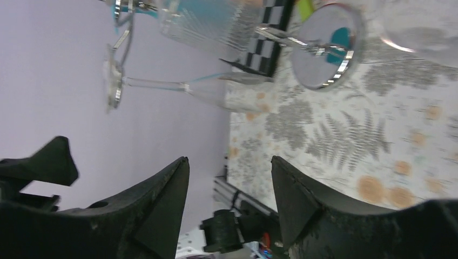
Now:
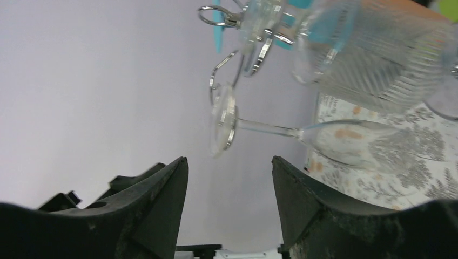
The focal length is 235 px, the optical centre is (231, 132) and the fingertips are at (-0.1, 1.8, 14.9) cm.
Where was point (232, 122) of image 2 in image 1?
[119, 81]
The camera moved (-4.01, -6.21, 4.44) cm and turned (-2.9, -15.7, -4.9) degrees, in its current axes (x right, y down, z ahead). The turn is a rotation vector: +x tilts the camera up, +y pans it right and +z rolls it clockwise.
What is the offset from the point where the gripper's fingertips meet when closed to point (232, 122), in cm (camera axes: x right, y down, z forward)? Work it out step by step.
Match in image 1: (119, 81)
Lens distortion: small
With the camera's turn undone = (119, 81) rotated by (2.9, 15.7, 4.9) degrees = (194, 67)
Shift in y = 67 - 122 = -55 px
Pixels from centre = 67 - 132 = -65 px
Depth = (focal length * move down - pixels from centre * move ahead) / shift = (235 * (-6.21) - (-65) * 4.44) / (-55) = (-1459.35 - (-288.6)) / (-55) = -1170.75 / (-55) = 21.3 cm
Right of the camera = (x - centre x) * depth / focal length = (232 - 231) * 21.3 / 235 = 0.1 cm
Down from the camera = (y - centre y) * depth / focal length = (122 - 132) * 21.3 / 235 = -0.9 cm
Offset = (right, down, depth) - fingertips = (0.1, -0.9, 21.3) - (-0.1, 1.8, 14.9) = (0.2, -2.7, 6.4) cm
Between the fingers? no
